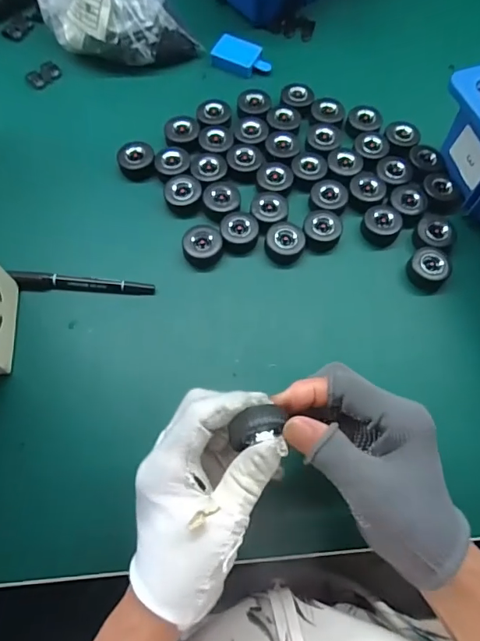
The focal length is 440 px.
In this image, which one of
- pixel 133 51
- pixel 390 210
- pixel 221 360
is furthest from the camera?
pixel 133 51

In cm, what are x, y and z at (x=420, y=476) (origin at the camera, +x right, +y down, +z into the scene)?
(10.8, 9.3, 26.5)

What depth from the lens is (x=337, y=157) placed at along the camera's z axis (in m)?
0.462

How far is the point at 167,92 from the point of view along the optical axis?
20.29 inches

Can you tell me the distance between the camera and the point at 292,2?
1.752 ft

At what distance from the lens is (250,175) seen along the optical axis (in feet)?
1.485

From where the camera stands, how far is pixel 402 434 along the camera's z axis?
267 millimetres

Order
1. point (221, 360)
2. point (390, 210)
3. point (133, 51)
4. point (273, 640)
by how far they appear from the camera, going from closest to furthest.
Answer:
1. point (273, 640)
2. point (221, 360)
3. point (390, 210)
4. point (133, 51)

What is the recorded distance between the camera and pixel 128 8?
47.9 centimetres

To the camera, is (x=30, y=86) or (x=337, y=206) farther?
(x=30, y=86)

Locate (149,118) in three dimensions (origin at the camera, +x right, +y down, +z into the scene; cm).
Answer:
(-10.2, -22.7, 50.0)

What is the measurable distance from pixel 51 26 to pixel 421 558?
620 mm

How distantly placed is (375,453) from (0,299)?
314 mm

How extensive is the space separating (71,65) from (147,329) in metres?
0.341

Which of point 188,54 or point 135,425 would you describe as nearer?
point 135,425

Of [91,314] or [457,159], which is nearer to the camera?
[91,314]

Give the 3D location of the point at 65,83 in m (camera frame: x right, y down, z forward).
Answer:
(-0.200, -0.271, 0.509)

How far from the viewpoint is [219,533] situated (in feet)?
0.814

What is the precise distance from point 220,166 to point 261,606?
392 mm

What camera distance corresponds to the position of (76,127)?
0.487 meters

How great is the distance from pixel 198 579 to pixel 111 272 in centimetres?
27.2

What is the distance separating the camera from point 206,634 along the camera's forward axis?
32.9 cm

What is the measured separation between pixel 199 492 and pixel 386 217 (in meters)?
0.311
